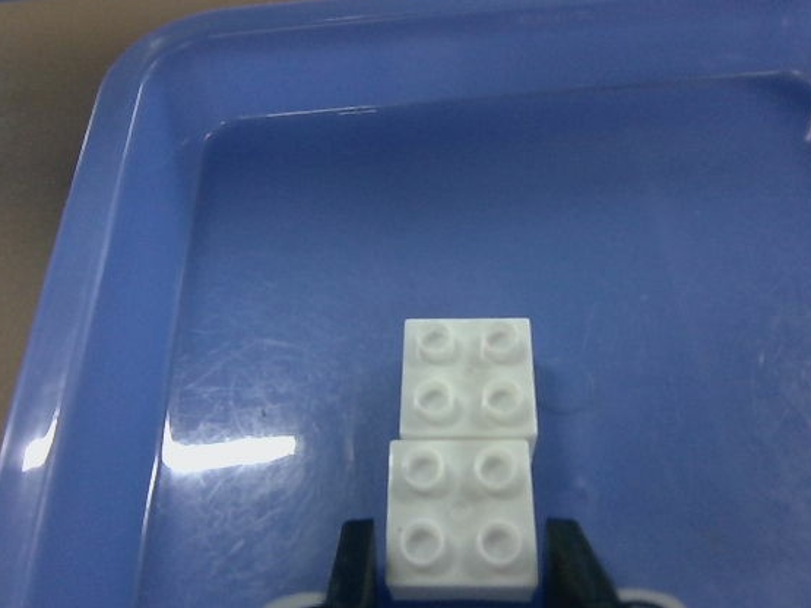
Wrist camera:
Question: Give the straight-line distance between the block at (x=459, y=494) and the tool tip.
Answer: 2.1 cm

